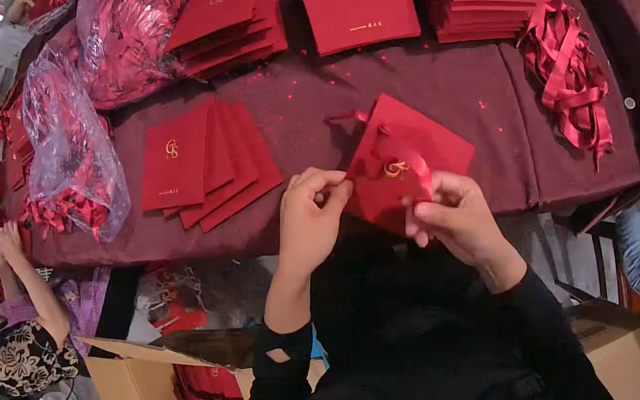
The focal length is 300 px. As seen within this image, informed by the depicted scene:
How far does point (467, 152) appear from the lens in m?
0.34

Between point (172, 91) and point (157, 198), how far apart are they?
18.5 centimetres

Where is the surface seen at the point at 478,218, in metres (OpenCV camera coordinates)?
(0.148, 0.017, 0.254)

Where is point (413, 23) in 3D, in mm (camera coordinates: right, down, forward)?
(122, -238, 339)

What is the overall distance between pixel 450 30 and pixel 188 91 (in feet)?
1.33

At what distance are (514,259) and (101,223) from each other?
0.62 metres

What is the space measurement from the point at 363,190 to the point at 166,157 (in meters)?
0.30

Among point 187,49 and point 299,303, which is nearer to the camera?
point 299,303

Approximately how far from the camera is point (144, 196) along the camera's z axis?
428 millimetres

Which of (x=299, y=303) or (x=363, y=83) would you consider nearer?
(x=299, y=303)

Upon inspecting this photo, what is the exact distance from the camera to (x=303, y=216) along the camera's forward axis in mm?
290

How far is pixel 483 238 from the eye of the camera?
0.25m

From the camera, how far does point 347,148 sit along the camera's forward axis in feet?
1.24

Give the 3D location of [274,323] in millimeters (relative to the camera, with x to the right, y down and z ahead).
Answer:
(-53, 141, 321)

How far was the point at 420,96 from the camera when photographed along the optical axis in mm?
359

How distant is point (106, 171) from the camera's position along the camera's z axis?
0.36 m

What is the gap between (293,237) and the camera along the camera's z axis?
28.9 centimetres

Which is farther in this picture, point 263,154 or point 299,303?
point 263,154

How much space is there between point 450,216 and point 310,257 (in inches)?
5.44

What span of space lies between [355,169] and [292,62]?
0.640ft

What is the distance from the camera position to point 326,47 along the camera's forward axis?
0.36m
